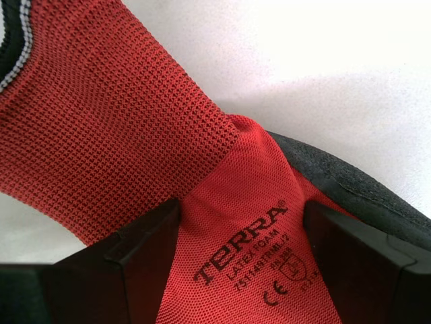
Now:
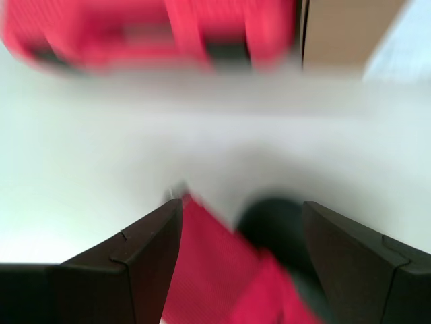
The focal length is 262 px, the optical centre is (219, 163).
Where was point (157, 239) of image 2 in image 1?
on the gripper
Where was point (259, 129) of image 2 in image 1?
out of view
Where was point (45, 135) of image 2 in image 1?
out of view
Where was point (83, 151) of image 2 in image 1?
out of view
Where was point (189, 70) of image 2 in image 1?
out of view
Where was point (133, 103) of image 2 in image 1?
out of view
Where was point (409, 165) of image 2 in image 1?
out of view
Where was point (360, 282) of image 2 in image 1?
on the gripper
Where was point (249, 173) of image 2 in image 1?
out of view
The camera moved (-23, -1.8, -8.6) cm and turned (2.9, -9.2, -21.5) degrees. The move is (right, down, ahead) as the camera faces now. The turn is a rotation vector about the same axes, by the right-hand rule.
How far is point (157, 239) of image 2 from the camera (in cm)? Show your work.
Same point in image 1: it moves with the camera, so can't triangulate
Depth ≈ 7.4 cm
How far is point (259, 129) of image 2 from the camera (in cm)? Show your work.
Same point in image 1: out of view, so can't triangulate
Depth ≈ 24.6 cm
